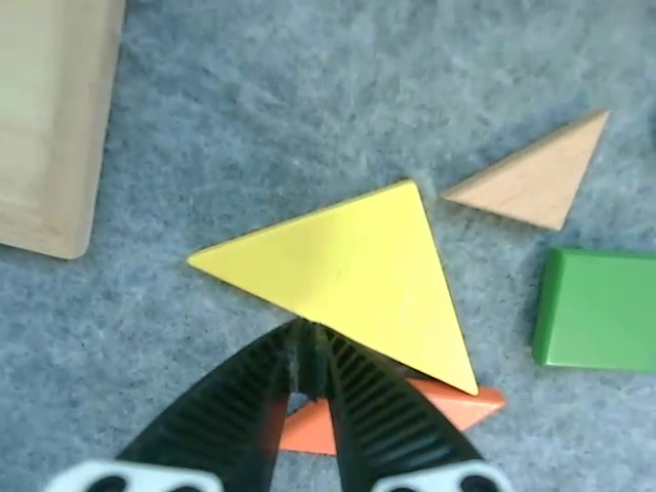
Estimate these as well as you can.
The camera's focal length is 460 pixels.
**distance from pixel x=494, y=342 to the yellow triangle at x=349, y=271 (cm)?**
5.4 centimetres.

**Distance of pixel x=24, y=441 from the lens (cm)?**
15.4 centimetres.

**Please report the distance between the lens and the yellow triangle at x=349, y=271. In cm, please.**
13.1 centimetres.

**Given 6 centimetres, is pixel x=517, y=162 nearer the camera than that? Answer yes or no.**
No.

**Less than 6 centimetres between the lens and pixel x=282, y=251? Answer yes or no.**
No.

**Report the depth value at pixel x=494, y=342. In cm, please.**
14.6 centimetres.

